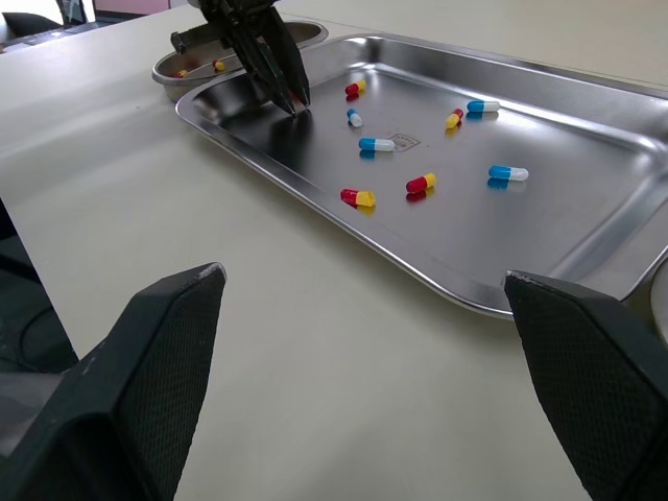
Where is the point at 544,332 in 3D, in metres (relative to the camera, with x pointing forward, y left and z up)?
(0.085, -0.044, -0.016)

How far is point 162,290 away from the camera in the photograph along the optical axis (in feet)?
0.249

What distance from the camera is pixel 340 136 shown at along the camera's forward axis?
286mm

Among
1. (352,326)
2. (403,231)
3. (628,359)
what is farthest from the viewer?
(403,231)

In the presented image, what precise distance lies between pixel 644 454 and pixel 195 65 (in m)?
0.472

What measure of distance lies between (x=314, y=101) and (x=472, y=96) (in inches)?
4.94

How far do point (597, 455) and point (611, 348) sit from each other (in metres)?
0.019

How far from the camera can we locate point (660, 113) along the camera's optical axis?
22.6cm

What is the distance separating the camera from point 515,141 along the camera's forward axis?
257 millimetres

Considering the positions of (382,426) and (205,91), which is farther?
(205,91)

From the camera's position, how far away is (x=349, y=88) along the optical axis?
33.2cm

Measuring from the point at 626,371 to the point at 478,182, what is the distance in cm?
18.2

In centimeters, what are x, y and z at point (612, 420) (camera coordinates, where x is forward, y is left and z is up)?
(6.4, -4.5, -2.7)

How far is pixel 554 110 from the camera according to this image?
0.888 feet

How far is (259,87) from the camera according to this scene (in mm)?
329

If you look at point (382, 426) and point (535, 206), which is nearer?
point (382, 426)

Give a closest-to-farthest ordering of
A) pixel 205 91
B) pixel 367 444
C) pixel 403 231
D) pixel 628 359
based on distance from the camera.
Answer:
pixel 628 359, pixel 367 444, pixel 403 231, pixel 205 91

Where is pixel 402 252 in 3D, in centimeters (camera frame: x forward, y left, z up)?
(15.8, -2.6, 0.1)

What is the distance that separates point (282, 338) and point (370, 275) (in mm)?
51

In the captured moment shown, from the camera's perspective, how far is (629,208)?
0.673 ft

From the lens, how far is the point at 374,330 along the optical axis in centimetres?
16.9

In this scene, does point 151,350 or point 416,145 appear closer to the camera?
point 151,350

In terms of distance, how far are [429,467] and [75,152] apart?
343 mm
